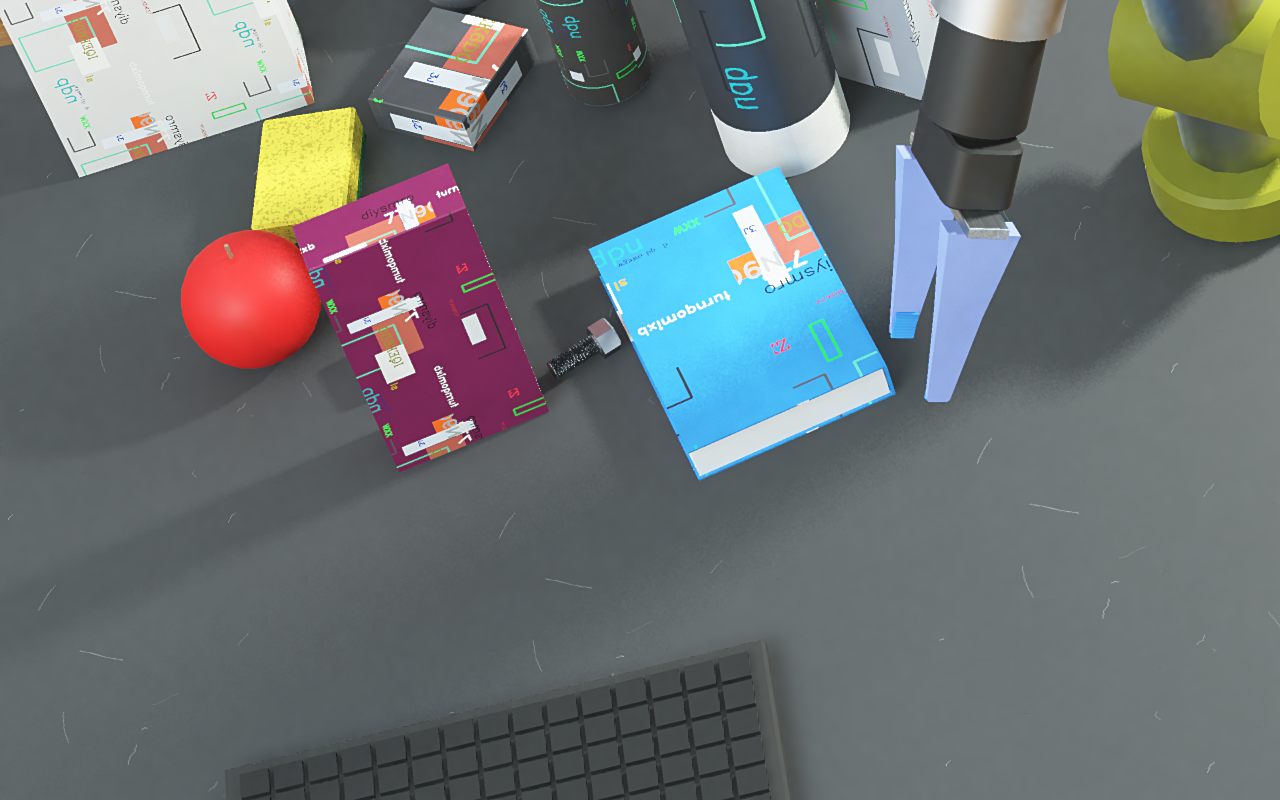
Find the real distance, not the image one, between the box located at (453,78) and the book located at (741,323).
(A) 1.4 feet
(B) 0.9 feet
(B) 0.9 feet
Find the real distance, not the image one, between the bolt located at (587,348) and pixel (195,44).
(A) 10.7 feet
(B) 2.3 feet
(C) 5.0 feet
(D) 1.1 feet
(D) 1.1 feet
Find the real distance, not the image one, between the sponge located at (307,168) and pixel (699,223).
(A) 0.8 feet
(B) 1.4 feet
(C) 3.8 feet
(D) 2.3 feet
(A) 0.8 feet
Find the real distance, not the image one, between pixel (770,765) and pixel (1224,223).
(A) 2.6 feet
(B) 1.4 feet
(B) 1.4 feet
Find the real distance, not the image one, between pixel (625,789) and pixel (597,421).
(A) 0.9 feet
(B) 1.8 feet
(A) 0.9 feet
Please report the distance between the lens and the sponge located at (307,168).
(A) 4.3 feet
(B) 9.4 feet
(C) 2.0 feet
(D) 20.6 feet
(B) 9.4 feet
I want to know how far the book located at (741,323) is from the camera.
(A) 4.3 feet
(B) 8.9 feet
(B) 8.9 feet
If I'm looking through this camera, how far away is pixel (597,421)?
(A) 5.0 feet
(B) 16.1 feet
(C) 8.9 feet
(C) 8.9 feet
